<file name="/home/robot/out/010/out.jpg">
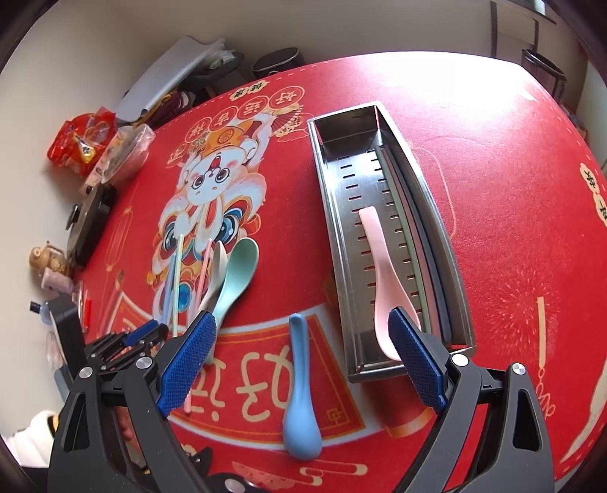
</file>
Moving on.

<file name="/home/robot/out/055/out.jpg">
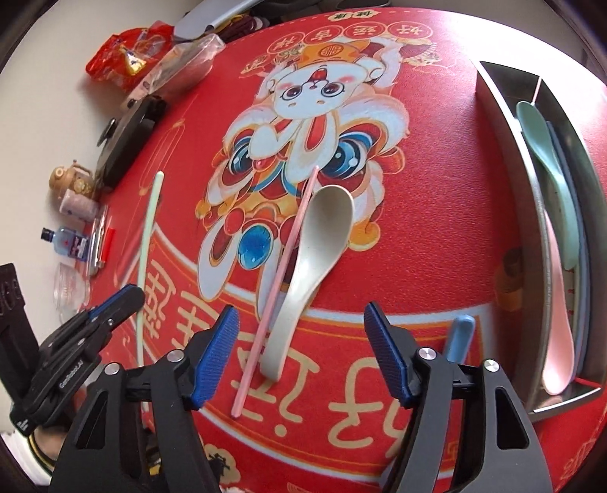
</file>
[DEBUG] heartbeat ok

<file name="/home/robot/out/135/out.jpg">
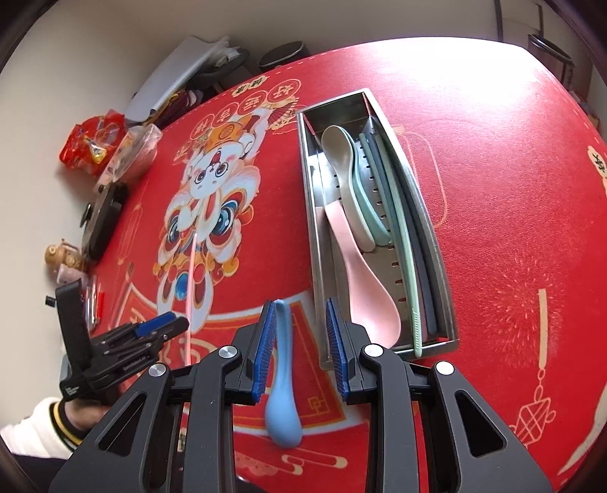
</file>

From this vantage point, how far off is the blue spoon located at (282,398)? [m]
0.177 metres.

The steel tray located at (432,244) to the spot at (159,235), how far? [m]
0.411 metres.

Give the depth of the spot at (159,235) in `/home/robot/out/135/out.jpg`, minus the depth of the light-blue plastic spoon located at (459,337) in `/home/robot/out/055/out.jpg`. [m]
0.261 metres.

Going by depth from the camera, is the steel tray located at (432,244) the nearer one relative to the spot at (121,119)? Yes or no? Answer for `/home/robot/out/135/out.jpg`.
Yes.

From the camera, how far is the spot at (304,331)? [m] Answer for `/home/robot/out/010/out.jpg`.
0.199 metres.

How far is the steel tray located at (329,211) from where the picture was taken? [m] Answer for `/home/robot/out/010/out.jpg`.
0.201 metres.

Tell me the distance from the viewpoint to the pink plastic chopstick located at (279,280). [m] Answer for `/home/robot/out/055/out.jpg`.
0.178 metres.

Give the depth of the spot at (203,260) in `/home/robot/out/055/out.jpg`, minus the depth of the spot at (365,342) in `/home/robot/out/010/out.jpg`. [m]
0.034 metres.

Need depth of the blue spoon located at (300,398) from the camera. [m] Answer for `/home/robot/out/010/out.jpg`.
0.176 metres.

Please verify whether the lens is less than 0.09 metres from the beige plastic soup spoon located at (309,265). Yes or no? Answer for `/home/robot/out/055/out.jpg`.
No.

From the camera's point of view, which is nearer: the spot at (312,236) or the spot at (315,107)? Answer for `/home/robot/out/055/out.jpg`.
The spot at (312,236).

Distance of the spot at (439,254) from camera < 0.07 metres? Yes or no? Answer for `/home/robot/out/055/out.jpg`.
No.

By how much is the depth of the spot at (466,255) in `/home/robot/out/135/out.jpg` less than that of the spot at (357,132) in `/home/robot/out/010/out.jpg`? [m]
0.107 metres.

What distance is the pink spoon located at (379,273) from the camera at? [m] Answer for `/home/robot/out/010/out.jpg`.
0.189 metres.

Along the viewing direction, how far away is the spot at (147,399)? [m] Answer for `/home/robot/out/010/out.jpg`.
0.052 metres.

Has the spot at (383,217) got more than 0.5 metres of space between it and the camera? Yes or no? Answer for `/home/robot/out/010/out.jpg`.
No.

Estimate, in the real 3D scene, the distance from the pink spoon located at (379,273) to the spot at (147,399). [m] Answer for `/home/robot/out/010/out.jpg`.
0.182 metres.

